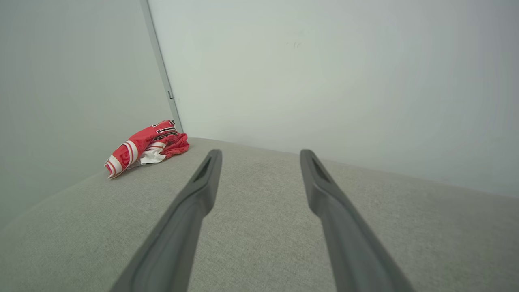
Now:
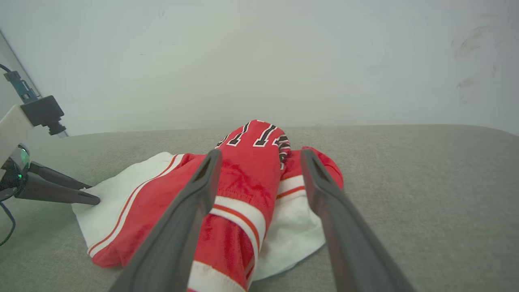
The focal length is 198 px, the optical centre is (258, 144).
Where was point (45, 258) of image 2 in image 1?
[209, 259]
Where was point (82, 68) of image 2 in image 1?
[214, 82]
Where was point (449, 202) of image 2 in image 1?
out of view
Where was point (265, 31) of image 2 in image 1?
[404, 71]
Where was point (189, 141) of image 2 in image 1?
hidden
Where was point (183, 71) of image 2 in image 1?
[302, 98]
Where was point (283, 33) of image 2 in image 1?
[426, 76]
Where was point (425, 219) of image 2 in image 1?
out of view
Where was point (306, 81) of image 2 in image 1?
[441, 128]
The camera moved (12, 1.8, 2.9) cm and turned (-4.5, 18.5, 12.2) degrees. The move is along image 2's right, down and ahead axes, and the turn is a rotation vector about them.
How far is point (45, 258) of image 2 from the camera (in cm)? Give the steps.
Same point in image 1: (209, 259)
Lens distortion: too large to triangulate
Depth ≈ 19.1 cm
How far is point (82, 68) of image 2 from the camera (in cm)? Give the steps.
Same point in image 1: (214, 82)
Lens distortion: too large to triangulate
Depth ≈ 63.2 cm
